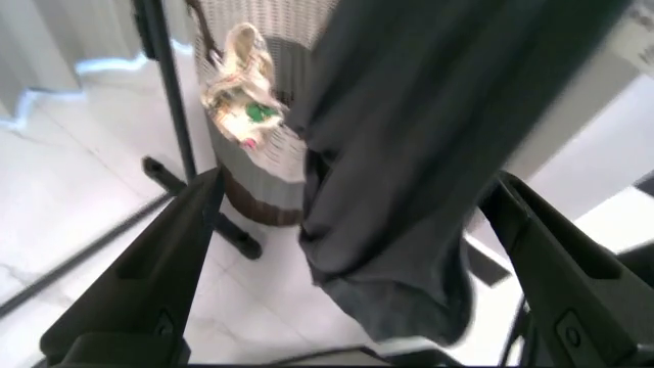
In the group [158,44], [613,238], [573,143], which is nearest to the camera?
[158,44]

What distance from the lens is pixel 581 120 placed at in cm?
54.4

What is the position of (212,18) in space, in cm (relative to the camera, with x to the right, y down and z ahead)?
(-22.9, -34.3, 67.2)

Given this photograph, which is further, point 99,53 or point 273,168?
point 99,53

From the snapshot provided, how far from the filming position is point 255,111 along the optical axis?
0.451 m

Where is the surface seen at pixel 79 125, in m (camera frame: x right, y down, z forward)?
(-0.698, -0.176, 0.937)

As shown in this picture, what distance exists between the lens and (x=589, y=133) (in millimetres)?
537

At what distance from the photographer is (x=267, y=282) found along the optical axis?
77.5cm

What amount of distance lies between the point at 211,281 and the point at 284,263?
0.172 meters

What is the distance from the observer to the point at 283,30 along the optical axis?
82.1cm

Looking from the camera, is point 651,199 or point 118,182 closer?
point 118,182

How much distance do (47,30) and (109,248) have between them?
59.5 cm

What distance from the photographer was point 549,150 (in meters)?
0.610

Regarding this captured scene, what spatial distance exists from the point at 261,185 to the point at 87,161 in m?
0.564

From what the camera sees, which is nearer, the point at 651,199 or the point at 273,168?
the point at 273,168

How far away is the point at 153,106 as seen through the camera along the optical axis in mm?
1035

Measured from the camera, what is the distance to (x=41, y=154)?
860 mm

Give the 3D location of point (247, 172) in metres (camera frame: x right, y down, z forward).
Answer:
(-0.145, -0.028, 0.631)

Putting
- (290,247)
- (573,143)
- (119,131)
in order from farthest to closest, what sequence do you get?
(119,131) > (290,247) > (573,143)

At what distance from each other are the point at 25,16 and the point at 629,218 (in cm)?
195.3

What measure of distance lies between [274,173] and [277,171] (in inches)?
0.55

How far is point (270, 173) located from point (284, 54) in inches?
16.97

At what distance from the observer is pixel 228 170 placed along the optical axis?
725 mm
